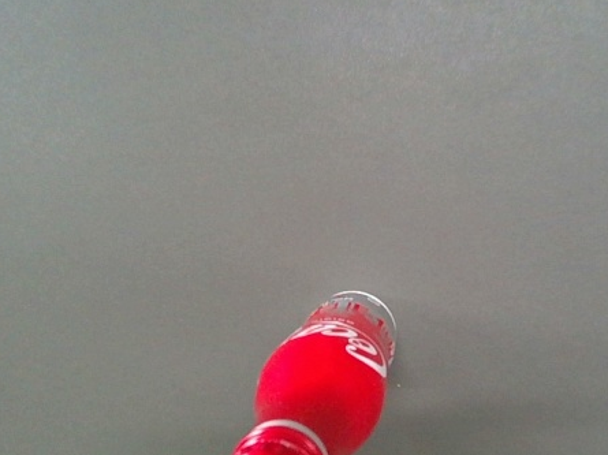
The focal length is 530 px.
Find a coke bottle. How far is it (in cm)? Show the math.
Pixel: (321, 388)
Edges: (257, 389), (363, 442)
Size in the image = √((363 - 257)² + (442 - 389)²) = 119 px
True size ≈ 3.9 cm
Depth = focal length · true size / size in the image = 530 · 3.9 / 119 = 17.4 cm
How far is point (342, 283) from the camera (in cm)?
31.8
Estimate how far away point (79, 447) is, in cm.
34.8
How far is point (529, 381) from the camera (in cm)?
31.8
